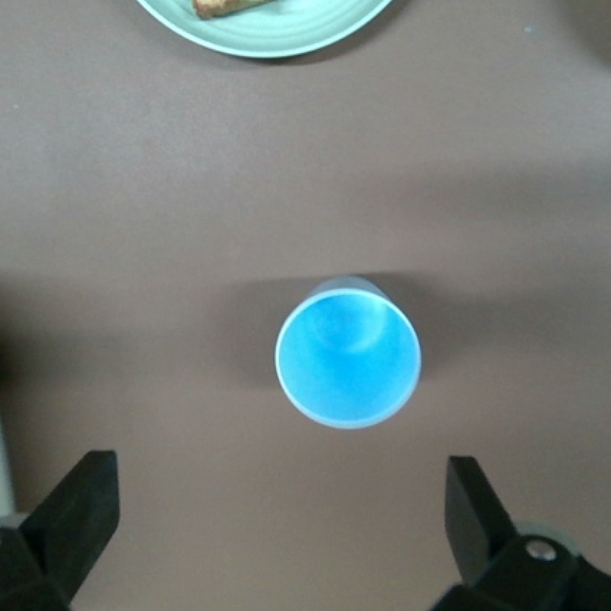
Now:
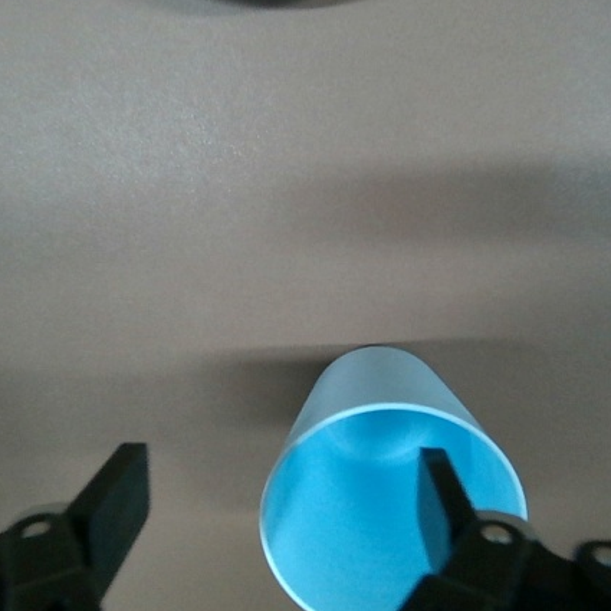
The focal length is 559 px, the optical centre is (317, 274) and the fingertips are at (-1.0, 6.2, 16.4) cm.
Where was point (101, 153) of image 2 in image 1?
[169, 155]
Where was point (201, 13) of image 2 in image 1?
[232, 70]
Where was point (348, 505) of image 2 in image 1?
[330, 373]
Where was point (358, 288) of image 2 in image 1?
[334, 240]
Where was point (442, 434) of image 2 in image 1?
[383, 329]
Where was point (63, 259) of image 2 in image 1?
[144, 223]
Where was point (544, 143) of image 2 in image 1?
[448, 148]
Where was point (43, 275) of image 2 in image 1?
[131, 234]
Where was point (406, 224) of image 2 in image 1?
[363, 200]
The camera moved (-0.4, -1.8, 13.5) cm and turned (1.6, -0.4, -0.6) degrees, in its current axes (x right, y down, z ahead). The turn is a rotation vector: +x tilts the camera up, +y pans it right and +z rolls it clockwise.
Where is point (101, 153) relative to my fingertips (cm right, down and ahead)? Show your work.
In image 1: (169, 155)
Lens distortion: small
Corrected for the turn = (169, 155) rotated by (-1.6, 0.4, 0.6) degrees = (175, 170)
Shift in x = 175 - 101 = 74 px
Pixels from centre = 175 - 317 = -142 px
Depth = (focal length * move right - pixels from centre * move ahead) / shift = (559 * (-0.4) - (-142) * 13.5) / 74 = (-223.6 - (-1917)) / 74 = 1693.4 / 74 = 22.9 cm
Right of the camera = (x - centre x) * depth / focal length = (101 - 317) * 22.9 / 559 = -8.8 cm
Down from the camera = (y - centre y) * depth / focal length = (153 - 274) * 22.9 / 559 = -5.0 cm
From the fingertips = (right, down, depth) - fingertips = (-8.8, -5.0, 22.9) - (-1.0, 6.2, 16.4) = (-7.8, -11.2, 6.5) cm
Between the fingers? no
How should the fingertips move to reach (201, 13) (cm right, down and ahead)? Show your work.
In image 1: (232, 70)
Lens distortion: small
Corrected for the turn = (232, 70) rotated by (-1.6, 0.4, 0.6) degrees = (239, 87)
Shift in y = 87 - 13 = 74 px
Pixels from centre = 87 - 274 = -187 px
Depth = (focal length * move down - pixels from centre * move ahead) / shift = (559 * (-1.8) - (-187) * 13.5) / 74 = (-1006.2 - (-2524.5)) / 74 = 1518.3 / 74 = 20.5 cm
Right of the camera = (x - centre x) * depth / focal length = (201 - 317) * 20.5 / 559 = -4.3 cm
Down from the camera = (y - centre y) * depth / focal length = (13 - 274) * 20.5 / 559 = -9.6 cm
From the fingertips = (right, down, depth) - fingertips = (-4.3, -9.6, 20.5) - (-1.0, 6.2, 16.4) = (-3.3, -15.8, 4.1) cm
Between the fingers? no
